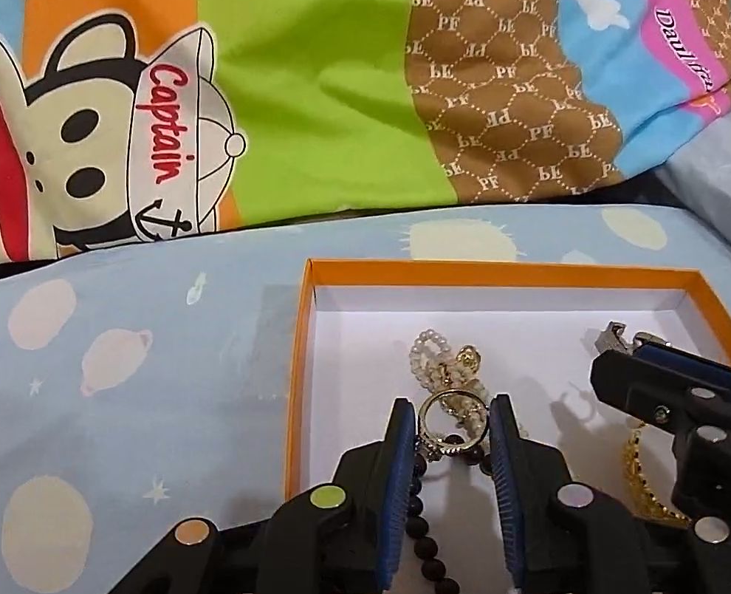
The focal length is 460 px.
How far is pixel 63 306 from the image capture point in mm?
206

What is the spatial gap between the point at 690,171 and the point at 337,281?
297 millimetres

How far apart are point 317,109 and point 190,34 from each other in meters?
0.108

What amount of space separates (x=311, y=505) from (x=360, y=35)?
0.300 meters

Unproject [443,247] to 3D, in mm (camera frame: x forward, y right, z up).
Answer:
(244, 42, 27)

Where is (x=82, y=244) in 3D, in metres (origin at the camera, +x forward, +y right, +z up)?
(0.254, -0.188, 0.033)

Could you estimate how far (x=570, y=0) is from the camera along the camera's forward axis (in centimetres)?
31.2

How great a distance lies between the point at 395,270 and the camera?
198mm

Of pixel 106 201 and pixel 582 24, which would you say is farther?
pixel 582 24

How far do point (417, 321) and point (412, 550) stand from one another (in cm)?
10.3

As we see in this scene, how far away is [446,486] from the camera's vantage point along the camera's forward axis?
0.504 ft

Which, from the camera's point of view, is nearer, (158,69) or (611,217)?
(158,69)

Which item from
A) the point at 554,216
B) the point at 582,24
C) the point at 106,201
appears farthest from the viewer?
the point at 582,24

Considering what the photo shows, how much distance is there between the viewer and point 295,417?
144 mm

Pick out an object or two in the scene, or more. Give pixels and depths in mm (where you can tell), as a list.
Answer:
- dotted blue sheet (44, 404)
- silver ring (447, 420)
- dark bead bracelet (428, 545)
- bright striped cartoon-monkey quilt (303, 35): 271 mm
- orange box (297, 374): 156 mm

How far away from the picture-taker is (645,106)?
29.9 cm

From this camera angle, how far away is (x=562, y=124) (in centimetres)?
28.5

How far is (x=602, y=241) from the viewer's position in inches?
10.34
